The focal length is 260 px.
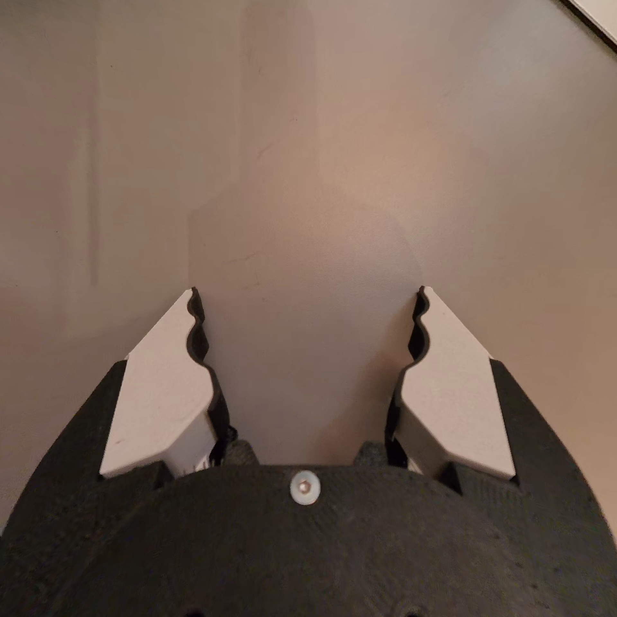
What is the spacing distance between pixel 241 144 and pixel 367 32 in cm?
11.9

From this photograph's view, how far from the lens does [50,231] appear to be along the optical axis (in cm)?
15.5

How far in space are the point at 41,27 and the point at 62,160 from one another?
10.8cm

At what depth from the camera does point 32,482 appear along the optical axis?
0.174 feet

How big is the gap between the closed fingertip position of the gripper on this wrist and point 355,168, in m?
0.078

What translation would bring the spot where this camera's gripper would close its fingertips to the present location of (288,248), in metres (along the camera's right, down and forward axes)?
(-0.013, -0.020, 0.000)

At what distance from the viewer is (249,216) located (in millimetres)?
156

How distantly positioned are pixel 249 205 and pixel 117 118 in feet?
0.352

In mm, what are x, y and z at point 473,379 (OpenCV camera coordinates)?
(49, 21, 77)

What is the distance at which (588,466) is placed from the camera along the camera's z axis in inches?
5.15

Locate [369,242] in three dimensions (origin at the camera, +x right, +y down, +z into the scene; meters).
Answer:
(0.036, -0.039, 0.153)

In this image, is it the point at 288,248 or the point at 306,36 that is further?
the point at 306,36

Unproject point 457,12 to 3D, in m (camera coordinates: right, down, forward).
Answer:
(0.102, -0.204, 0.178)

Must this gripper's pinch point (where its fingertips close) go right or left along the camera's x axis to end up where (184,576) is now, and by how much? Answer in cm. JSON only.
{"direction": "left", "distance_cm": 1.9}

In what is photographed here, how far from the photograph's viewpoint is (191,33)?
0.178 m

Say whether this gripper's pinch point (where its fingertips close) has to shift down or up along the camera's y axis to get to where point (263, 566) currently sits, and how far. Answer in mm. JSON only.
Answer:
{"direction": "down", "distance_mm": 55}

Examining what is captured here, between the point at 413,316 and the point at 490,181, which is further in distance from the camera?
the point at 490,181

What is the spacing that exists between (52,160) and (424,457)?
0.251 metres

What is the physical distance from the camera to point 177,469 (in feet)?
0.203

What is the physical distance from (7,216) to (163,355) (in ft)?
0.553

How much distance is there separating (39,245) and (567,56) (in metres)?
0.356

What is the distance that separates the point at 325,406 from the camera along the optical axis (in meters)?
0.138

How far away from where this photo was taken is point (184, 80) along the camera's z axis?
0.564ft

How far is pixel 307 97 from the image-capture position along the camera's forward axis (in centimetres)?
16.9
